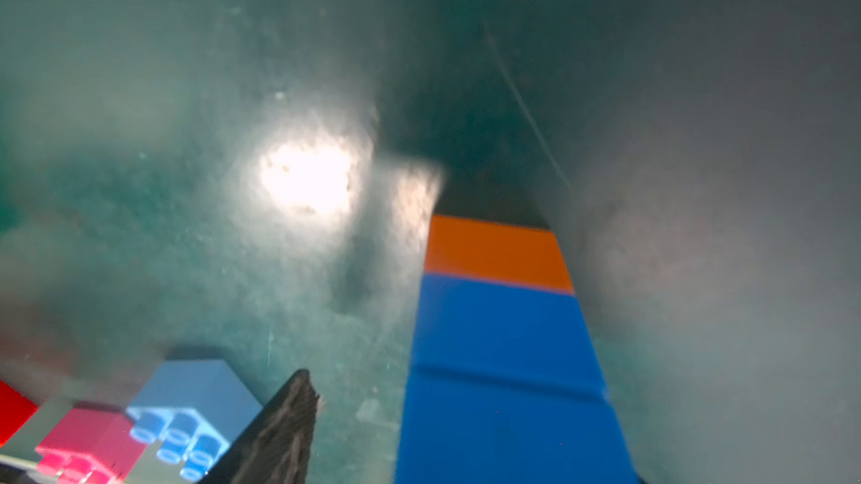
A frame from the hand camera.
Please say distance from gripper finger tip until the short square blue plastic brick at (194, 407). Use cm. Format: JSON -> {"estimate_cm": 8.8}
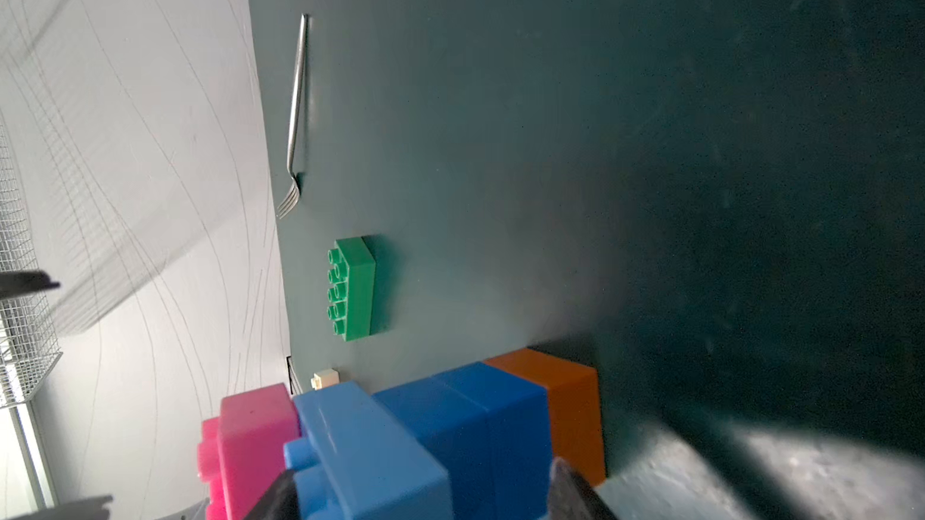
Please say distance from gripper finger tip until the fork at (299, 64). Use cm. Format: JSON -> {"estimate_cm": 37.8}
